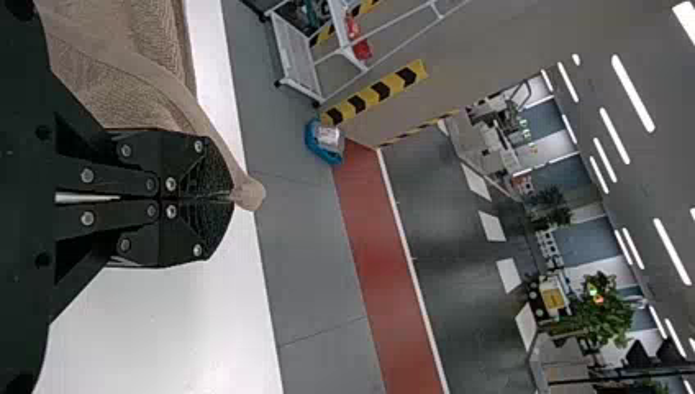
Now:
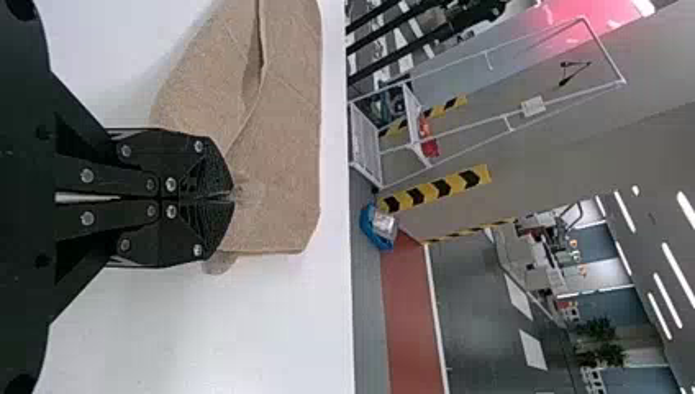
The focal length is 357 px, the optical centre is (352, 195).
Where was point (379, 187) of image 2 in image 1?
[319, 101]
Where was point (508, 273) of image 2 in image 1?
[465, 162]
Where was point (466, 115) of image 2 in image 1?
[394, 7]
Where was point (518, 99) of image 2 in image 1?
out of view
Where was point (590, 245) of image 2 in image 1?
[540, 121]
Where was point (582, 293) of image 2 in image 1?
[535, 167]
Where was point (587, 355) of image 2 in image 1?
[540, 221]
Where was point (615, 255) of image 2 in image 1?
[562, 127]
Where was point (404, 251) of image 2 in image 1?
[357, 161]
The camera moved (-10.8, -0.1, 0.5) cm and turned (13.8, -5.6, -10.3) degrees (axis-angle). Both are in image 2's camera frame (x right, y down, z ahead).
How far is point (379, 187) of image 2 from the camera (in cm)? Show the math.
Match in image 1: (319, 101)
Lens distortion: small
With the camera's turn undone = (319, 101) rotated by (-13.8, 5.6, 10.3) degrees = (364, 188)
Parallax in x = 364 - 379 = -15 px
Pixels from centre = 364 - 352 = 12 px
Depth = (focal length · move right - pixels from centre · move ahead) / parallax = (357 · (-10.8) - 12 · 0.5) / (-15) = (-3855.6 - 6) / (-15) = -3861.6 / (-15) = 257.4 cm
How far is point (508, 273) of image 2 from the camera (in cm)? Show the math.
Match in image 1: (465, 162)
Lens distortion: small
With the camera's turn undone = (465, 162) rotated by (-13.8, 5.6, 10.3) degrees = (503, 274)
Parallax in x = 503 - 508 = -5 px, too small to triangulate
Estimated depth ≈ 665.0 cm
